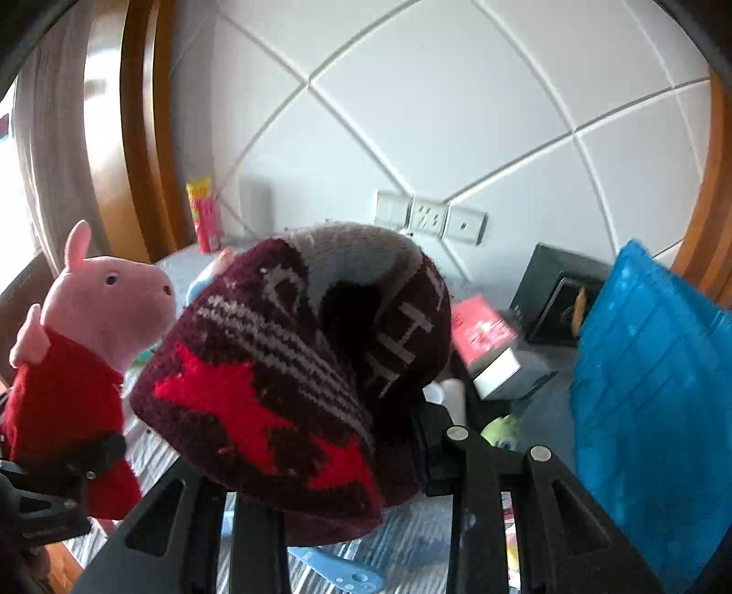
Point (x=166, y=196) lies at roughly 62.8 cm from the camera.
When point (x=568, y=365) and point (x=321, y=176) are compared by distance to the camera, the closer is point (x=568, y=365).
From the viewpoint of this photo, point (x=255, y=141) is 57.8 cm away.
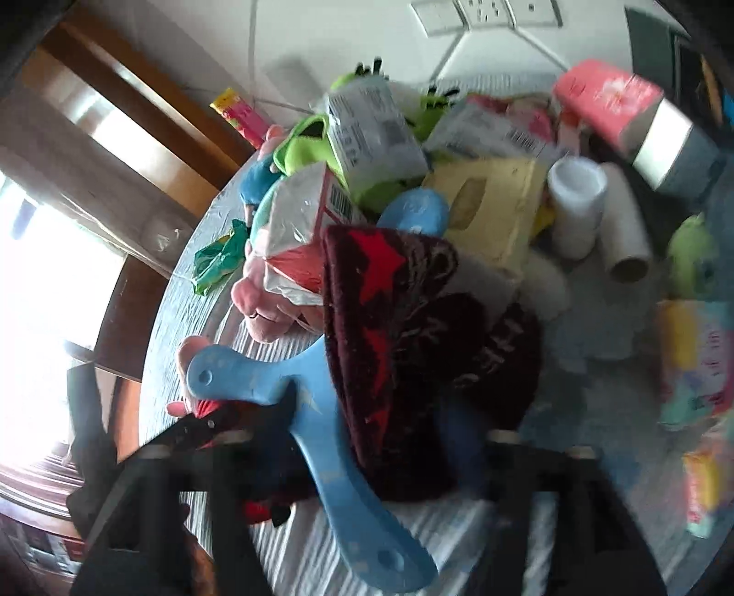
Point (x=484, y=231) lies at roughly 16.5 cm from the camera.
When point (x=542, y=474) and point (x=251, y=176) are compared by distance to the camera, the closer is point (x=542, y=474).
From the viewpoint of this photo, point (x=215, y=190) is 75.4 cm away.
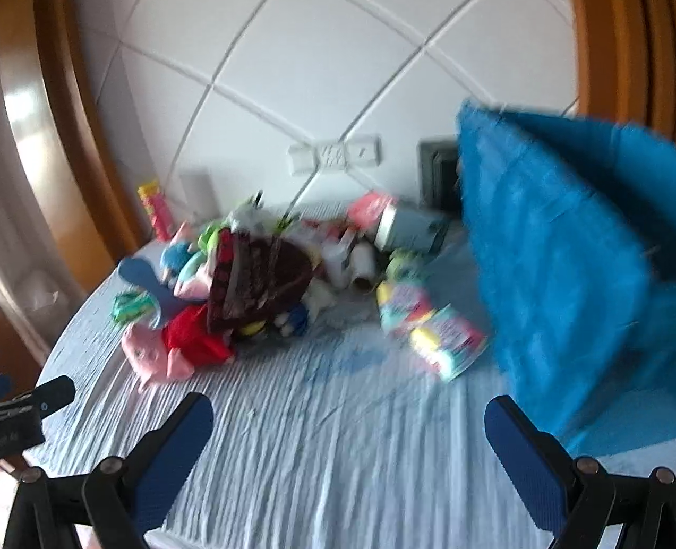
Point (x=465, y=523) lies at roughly 25.1 cm from the camera.
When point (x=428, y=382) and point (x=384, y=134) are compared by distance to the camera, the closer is point (x=428, y=382).
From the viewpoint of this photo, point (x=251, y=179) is 96.1 cm away.
